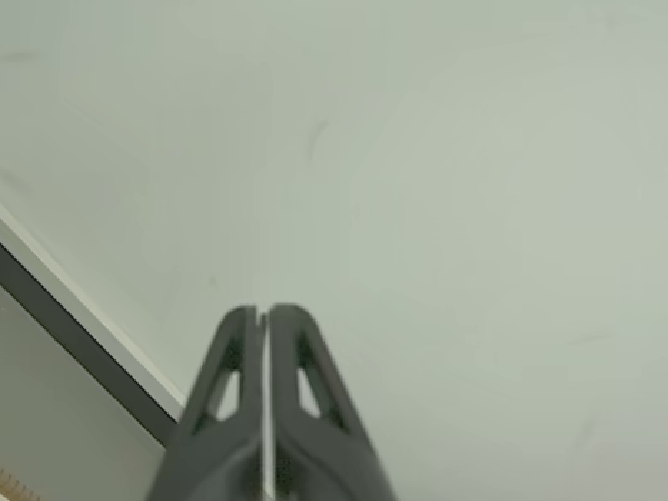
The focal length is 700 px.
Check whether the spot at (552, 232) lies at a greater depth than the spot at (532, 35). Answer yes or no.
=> Yes
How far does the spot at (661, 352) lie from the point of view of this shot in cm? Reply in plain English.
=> About 71.1 cm.
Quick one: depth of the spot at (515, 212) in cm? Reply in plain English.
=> Its depth is about 63.9 cm.
